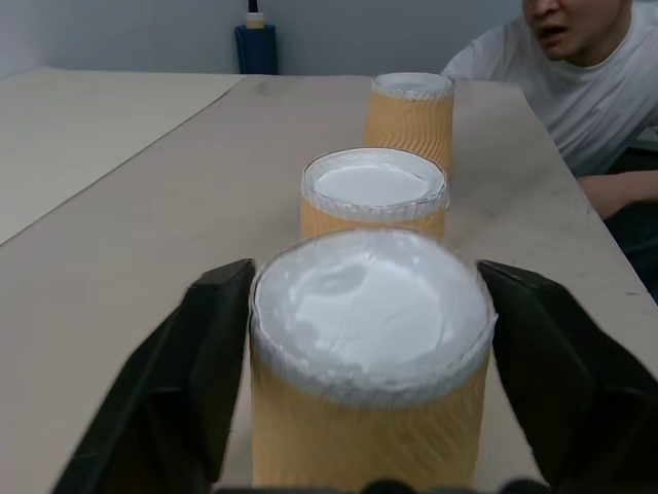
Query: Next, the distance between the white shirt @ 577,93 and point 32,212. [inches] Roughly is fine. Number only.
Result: 35
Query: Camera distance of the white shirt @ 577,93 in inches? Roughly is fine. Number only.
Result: 30
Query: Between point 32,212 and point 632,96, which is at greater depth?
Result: point 632,96
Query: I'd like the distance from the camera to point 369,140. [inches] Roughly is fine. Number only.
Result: 11
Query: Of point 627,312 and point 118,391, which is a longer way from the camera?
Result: point 627,312
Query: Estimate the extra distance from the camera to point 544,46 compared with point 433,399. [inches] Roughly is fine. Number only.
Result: 24
